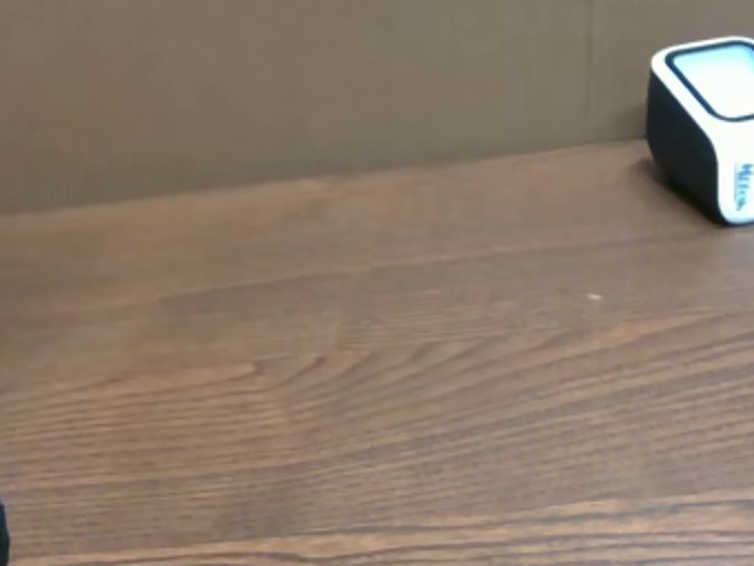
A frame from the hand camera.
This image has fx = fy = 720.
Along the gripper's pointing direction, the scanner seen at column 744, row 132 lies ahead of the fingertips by 0.373 meters.
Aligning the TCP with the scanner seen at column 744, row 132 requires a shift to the right.
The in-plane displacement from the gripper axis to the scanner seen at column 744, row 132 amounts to 0.235 meters right and 0.053 meters down.
